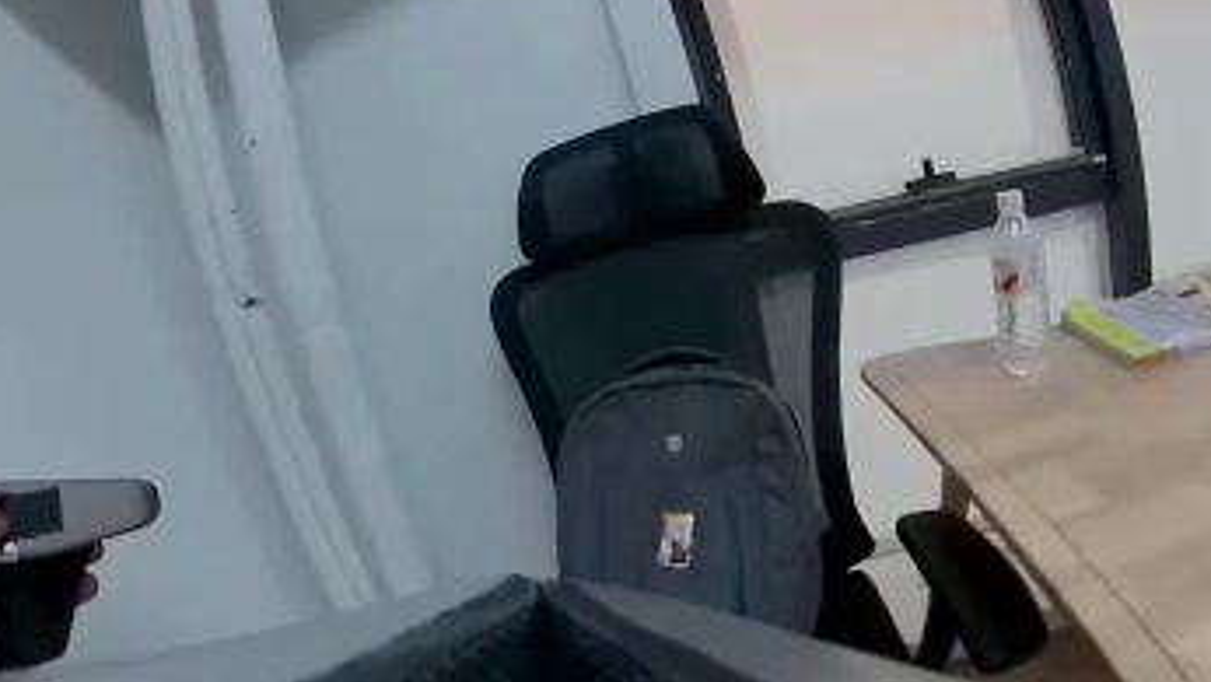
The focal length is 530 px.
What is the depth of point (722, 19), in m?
1.015
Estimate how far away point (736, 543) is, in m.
0.623
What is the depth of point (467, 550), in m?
1.109
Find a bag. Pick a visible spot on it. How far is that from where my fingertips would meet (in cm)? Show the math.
Where the fingertips would meet: at (508, 565), depth ≈ 10.7 cm
Bag: at (691, 480), depth ≈ 66.6 cm
Forward = object depth - fingertip depth = 66.6 - 10.7 = 55.9 cm
Right of the fingertips ≈ 20.5 cm
Down from the fingertips ≈ 16.4 cm
Total distance = sqrt(forward^2 + right^2 + down^2) = sqrt(55.9^2 + 20.5^2 + 16.4^2) = 61.8 cm
